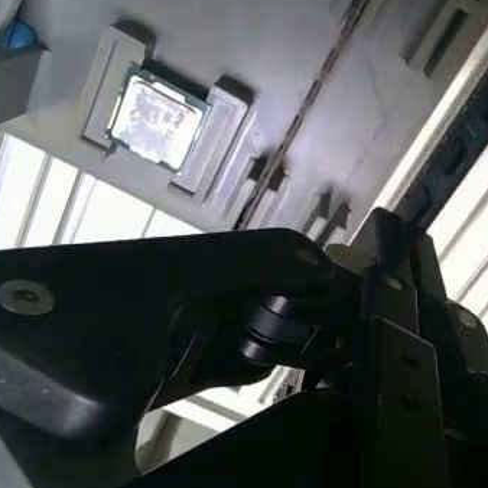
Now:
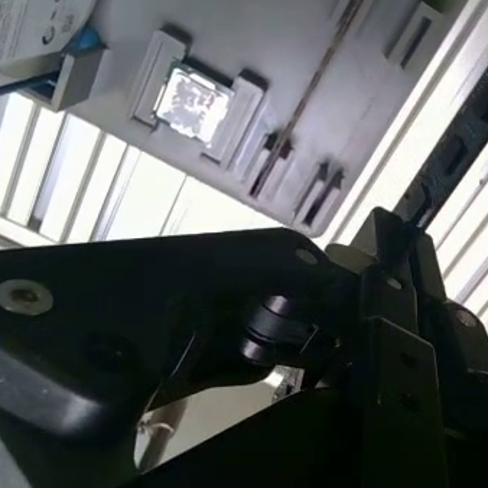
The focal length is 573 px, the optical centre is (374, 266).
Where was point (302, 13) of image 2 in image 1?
[298, 4]
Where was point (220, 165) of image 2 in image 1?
[194, 197]
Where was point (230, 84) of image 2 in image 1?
[204, 96]
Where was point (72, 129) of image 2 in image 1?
[10, 152]
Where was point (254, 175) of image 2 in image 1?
[238, 209]
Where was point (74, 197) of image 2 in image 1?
[16, 234]
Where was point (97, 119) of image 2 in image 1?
[38, 139]
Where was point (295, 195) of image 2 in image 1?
hidden
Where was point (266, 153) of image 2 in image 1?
[252, 183]
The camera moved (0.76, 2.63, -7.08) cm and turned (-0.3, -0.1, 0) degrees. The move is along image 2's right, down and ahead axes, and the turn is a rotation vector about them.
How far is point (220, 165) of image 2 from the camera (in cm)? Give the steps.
Match in image 1: (194, 197)
Lens distortion: small
With the camera's turn undone = (194, 197) rotated by (0.3, 0.1, 0) degrees = (195, 194)
Parallax in y = 194 - 165 = 29 px
Pixels from centre = 194 - 266 = -72 px
Depth = (focal length × move down - pixels from centre × move ahead) / parallax = (573 × 2.63 - (-72) × (-7.08)) / 29 = (1506.99 - 509.76) / 29 = 997.23 / 29 = 34.4 cm
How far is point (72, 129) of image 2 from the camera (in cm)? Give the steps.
Match in image 1: (10, 152)
Lens distortion: too large to triangulate
Depth ≈ 34.5 cm
